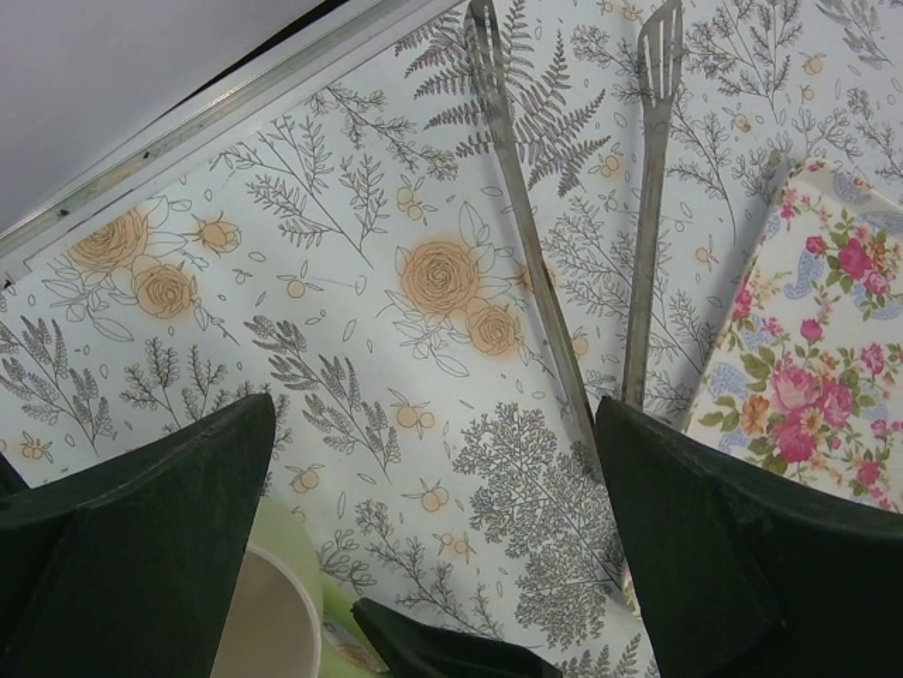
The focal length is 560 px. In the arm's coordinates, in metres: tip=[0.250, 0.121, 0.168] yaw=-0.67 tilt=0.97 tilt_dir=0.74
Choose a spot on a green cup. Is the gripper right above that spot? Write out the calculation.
Green cup: at (287, 564)
Spot straight below the gripper: (375, 398)
Offset right in the picture: about -0.040 m
Offset up in the picture: about -0.054 m
Picture right, in the arm's axes = (cos(yaw), sin(yaw)) = (cos(-0.67), sin(-0.67)) = (0.784, -0.621)
Picture up, in the arm's axes = (-sin(yaw), cos(yaw)) = (0.621, 0.784)
Move = offset right * picture right + offset up * picture up = -0.040 * (0.784, -0.621) + (-0.054) * (0.621, 0.784) = (-0.065, -0.017) m
New position = tip + move = (0.250, 0.121) + (-0.065, -0.017) = (0.185, 0.104) m
Distance to move = sqrt((-0.065)^2 + (-0.017)^2) = 0.067 m
Lined up (within 0.02 m)? 0.067 >= 0.02, so no
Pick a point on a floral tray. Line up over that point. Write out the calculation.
Floral tray: at (797, 399)
Spot straight below the gripper: (375, 398)
Offset right in the picture: about 0.260 m
Offset up in the picture: about -0.001 m
Picture right, in the arm's axes = (cos(yaw), sin(yaw)) = (cos(-0.67), sin(-0.67)) = (0.784, -0.621)
Picture up, in the arm's axes = (-sin(yaw), cos(yaw)) = (0.621, 0.784)
Move = offset right * picture right + offset up * picture up = 0.260 * (0.784, -0.621) + (-0.001) * (0.621, 0.784) = (0.203, -0.162) m
New position = tip + move = (0.250, 0.121) + (0.203, -0.162) = (0.453, -0.041) m
Distance to move = sqrt(0.203^2 + (-0.162)^2) = 0.260 m
Lined up already (within 0.02 m)? 0.260 >= 0.02, so no
